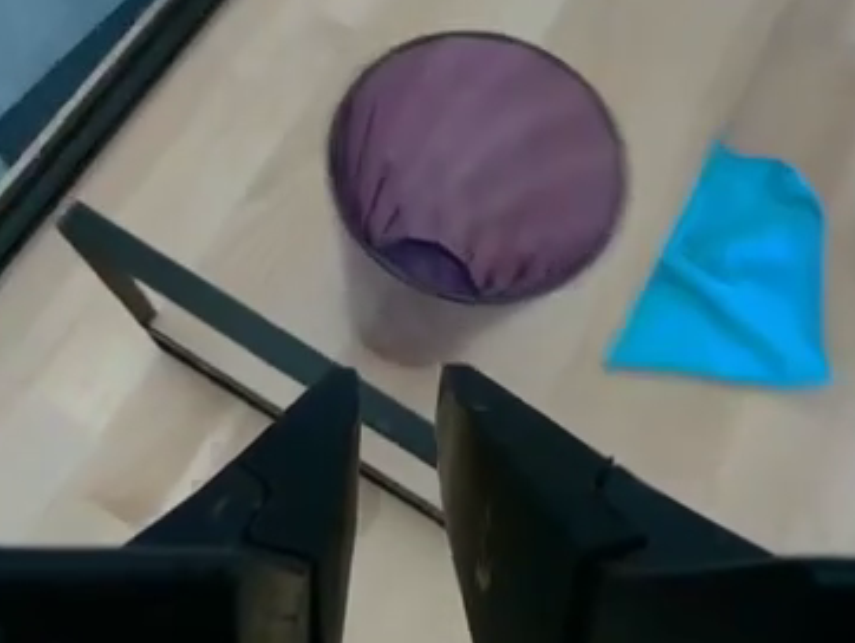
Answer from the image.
Query: Give me the fingertip distance to the purple tumbler at (473, 133). Give it in cm. Return JSON.
Result: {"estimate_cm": 18.3}
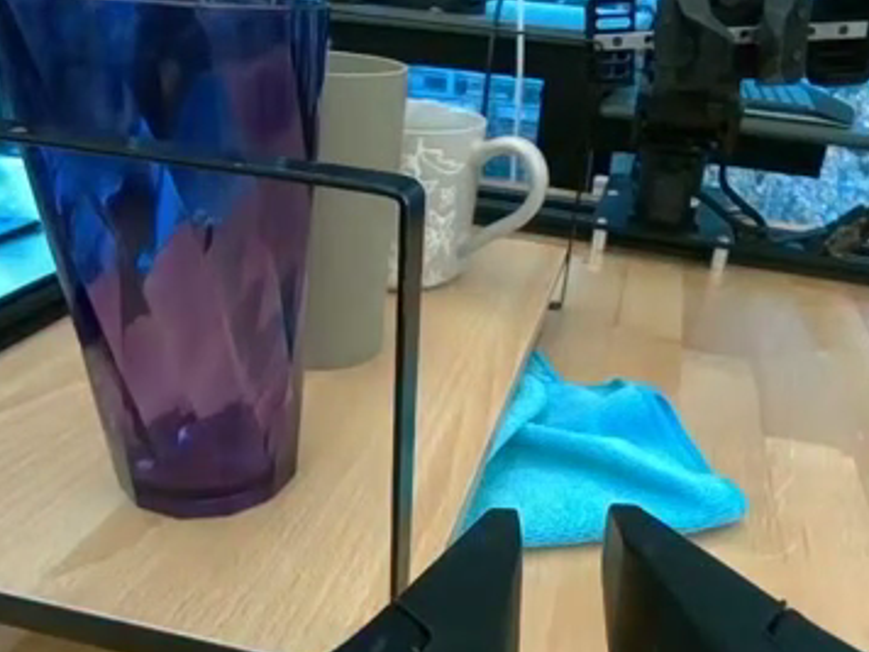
Query: Give me the fingertip distance to the purple tumbler at (147, 59). Give it in cm. Return JSON.
Result: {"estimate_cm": 15.5}
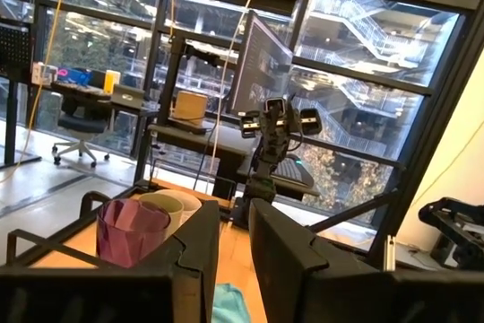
Query: Give me the fingertip distance to the purple tumbler at (133, 222). Give it in cm. Return JSON.
Result: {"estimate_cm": 31.6}
